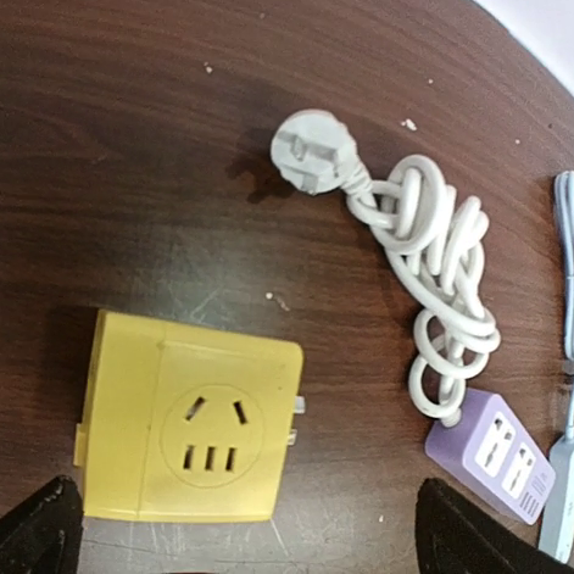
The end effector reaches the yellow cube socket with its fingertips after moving 1.8 centimetres left, 0.8 centimetres up and 1.9 centimetres forward.
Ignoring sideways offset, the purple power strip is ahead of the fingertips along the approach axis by 8.6 centimetres.
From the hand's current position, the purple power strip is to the right.
